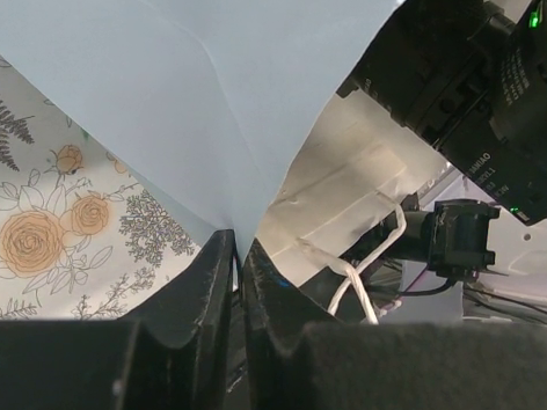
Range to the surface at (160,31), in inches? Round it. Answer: 6 in.
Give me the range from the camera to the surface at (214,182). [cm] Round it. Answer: 15 cm.
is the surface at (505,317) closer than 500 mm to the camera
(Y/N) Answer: N.
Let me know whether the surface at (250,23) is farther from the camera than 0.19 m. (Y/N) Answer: N.
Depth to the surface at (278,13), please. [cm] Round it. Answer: 13 cm.
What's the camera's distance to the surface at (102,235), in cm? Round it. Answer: 31 cm.
